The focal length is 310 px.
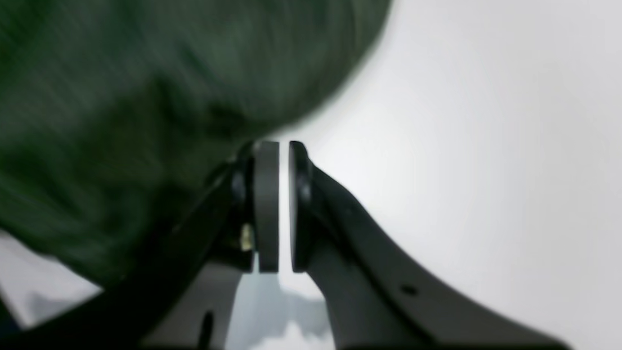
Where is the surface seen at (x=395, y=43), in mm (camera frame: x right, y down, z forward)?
(50, -78, 188)

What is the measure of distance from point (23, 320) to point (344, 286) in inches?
7.60

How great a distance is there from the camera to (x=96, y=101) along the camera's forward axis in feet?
0.459

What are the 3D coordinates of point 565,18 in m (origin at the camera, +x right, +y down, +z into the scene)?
(0.163, -0.100, 0.204)

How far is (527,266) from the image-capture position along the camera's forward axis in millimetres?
200

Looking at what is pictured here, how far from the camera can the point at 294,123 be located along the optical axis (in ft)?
0.590

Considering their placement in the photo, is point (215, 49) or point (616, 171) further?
point (616, 171)

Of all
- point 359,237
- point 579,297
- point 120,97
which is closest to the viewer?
point 359,237

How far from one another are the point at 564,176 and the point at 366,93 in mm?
142

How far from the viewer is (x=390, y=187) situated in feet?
0.618

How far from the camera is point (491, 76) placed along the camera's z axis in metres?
0.197

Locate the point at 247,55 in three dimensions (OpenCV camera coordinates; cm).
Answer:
(-3.2, -6.0, 15.4)

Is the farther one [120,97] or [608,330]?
[608,330]

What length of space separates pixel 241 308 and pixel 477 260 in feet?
0.483

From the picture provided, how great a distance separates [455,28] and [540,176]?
0.356 ft

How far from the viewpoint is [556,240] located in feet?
0.667

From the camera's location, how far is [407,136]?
0.190 meters

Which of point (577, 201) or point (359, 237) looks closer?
point (359, 237)

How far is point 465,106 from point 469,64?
26 mm

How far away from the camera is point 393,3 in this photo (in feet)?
0.612

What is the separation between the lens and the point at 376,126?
0.187 metres

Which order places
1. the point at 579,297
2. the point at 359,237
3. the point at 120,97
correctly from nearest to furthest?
1. the point at 359,237
2. the point at 120,97
3. the point at 579,297

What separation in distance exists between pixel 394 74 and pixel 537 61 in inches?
3.77
